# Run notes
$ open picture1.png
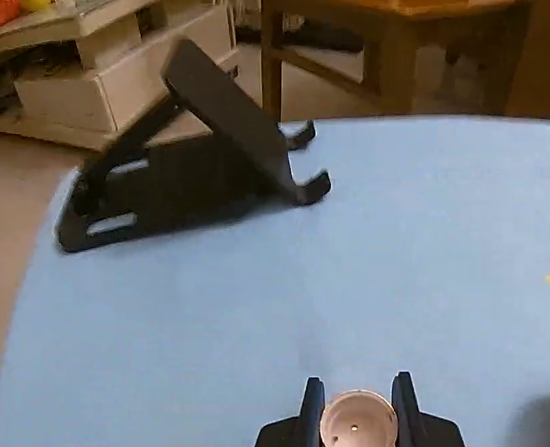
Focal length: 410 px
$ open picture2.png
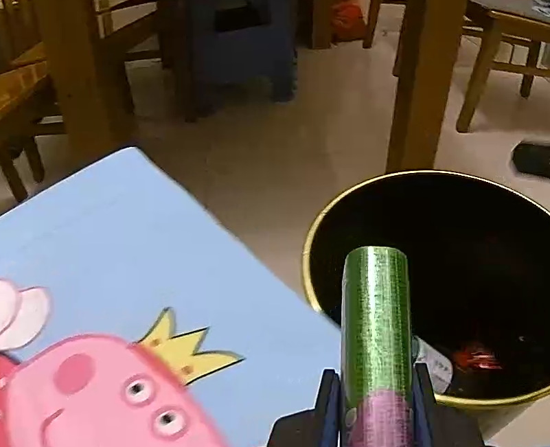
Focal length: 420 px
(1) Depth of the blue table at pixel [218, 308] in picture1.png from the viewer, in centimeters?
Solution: 17.8
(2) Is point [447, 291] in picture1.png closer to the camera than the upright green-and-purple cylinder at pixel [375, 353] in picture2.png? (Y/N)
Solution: N
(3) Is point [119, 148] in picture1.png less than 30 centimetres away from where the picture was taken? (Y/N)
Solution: Y
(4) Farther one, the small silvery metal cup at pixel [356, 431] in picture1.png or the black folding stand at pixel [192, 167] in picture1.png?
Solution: black folding stand
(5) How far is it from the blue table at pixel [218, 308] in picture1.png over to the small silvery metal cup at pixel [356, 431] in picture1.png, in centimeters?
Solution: 9.5
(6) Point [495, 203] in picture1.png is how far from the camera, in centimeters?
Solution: 20.6
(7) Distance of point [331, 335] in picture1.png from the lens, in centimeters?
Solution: 16.1
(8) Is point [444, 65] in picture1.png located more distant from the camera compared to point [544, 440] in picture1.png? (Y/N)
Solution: Y
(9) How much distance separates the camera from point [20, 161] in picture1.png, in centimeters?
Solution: 127.7
